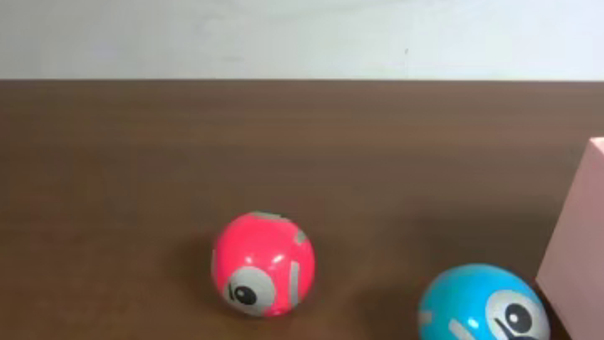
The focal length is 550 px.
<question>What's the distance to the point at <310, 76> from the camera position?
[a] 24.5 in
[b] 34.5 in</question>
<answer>a</answer>
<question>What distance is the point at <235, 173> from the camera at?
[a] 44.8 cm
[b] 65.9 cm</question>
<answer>a</answer>
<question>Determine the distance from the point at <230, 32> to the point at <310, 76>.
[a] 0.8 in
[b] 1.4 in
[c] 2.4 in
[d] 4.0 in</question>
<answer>d</answer>
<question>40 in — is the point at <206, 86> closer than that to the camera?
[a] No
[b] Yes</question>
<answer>b</answer>
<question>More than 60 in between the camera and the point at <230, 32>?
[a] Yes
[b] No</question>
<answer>b</answer>
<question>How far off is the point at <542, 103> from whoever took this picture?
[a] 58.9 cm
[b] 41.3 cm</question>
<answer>a</answer>
